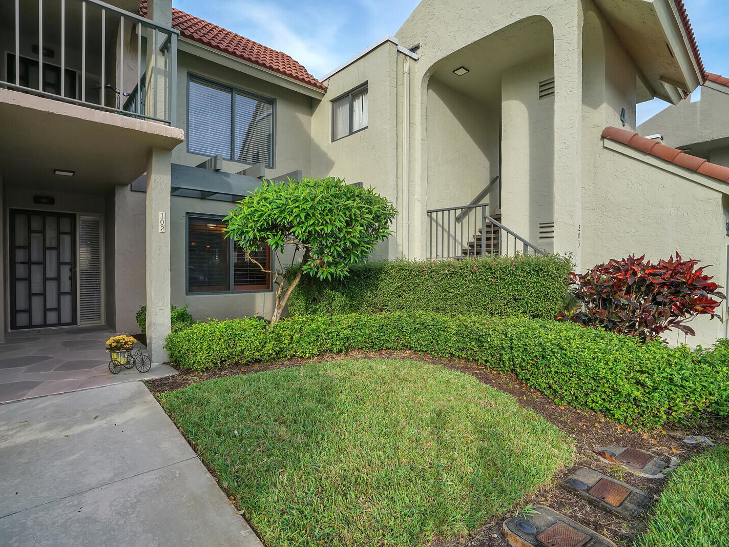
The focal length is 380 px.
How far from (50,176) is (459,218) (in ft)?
27.1

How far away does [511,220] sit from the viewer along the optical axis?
769 centimetres

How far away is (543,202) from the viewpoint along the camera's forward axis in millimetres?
7337

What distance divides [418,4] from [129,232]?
309 inches

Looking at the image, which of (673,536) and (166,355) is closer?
(673,536)

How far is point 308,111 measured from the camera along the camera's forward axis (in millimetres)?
10037

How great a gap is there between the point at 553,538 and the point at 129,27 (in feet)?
31.0

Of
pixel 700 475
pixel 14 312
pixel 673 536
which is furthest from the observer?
pixel 14 312

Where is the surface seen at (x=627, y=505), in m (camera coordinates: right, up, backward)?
(1.72, -1.52, -2.51)

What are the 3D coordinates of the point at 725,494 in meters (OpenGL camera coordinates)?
(2.30, -1.41, -2.45)

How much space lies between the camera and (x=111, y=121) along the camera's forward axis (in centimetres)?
466

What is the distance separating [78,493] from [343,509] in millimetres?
1786

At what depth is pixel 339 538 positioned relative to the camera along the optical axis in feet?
6.95

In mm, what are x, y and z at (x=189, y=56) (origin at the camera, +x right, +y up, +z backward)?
(-3693, 4572, -7960)

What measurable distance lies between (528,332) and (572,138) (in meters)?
3.47

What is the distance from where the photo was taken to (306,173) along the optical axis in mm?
10074

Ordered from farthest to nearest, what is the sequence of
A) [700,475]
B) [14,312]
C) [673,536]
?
[14,312]
[700,475]
[673,536]

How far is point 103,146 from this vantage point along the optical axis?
5.36 meters

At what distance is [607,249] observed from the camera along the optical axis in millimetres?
6451

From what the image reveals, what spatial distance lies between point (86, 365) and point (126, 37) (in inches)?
240

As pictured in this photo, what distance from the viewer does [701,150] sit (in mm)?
12131

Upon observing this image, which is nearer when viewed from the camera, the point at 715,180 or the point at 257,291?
the point at 715,180

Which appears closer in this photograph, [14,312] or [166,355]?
[166,355]
